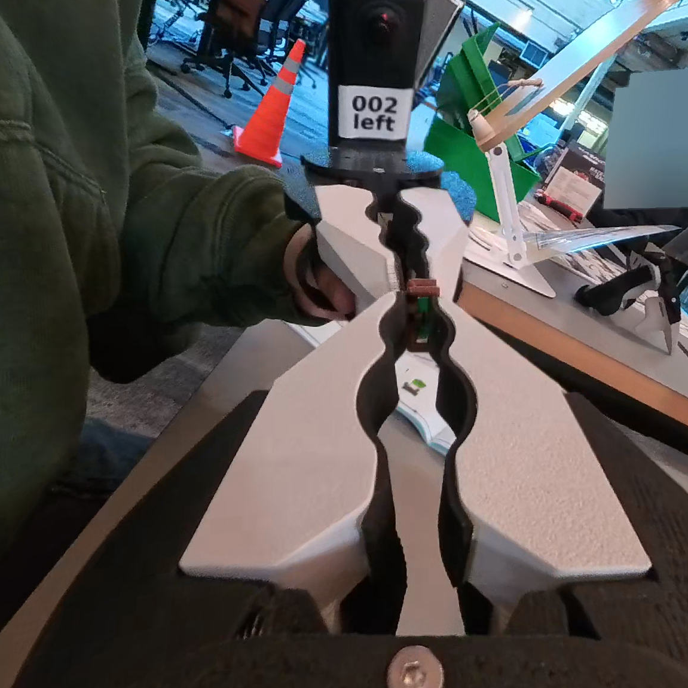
From the lens, the point at (x=324, y=452) is about 8.4 centimeters away.
Measured from the camera, the point at (x=235, y=216) sits behind the point at (x=46, y=107) by 8.7 centimeters.
The camera sees the point at (x=352, y=265) at a depth of 17.5 centimeters.
The point at (x=0, y=23) is at a depth of 19.2 centimeters.
From the camera's viewpoint, the closer of the point at (x=393, y=66) and the point at (x=619, y=232) is the point at (x=393, y=66).
A straight line from the point at (x=393, y=66) to the point at (x=235, y=216) would be 13.1 centimeters long.
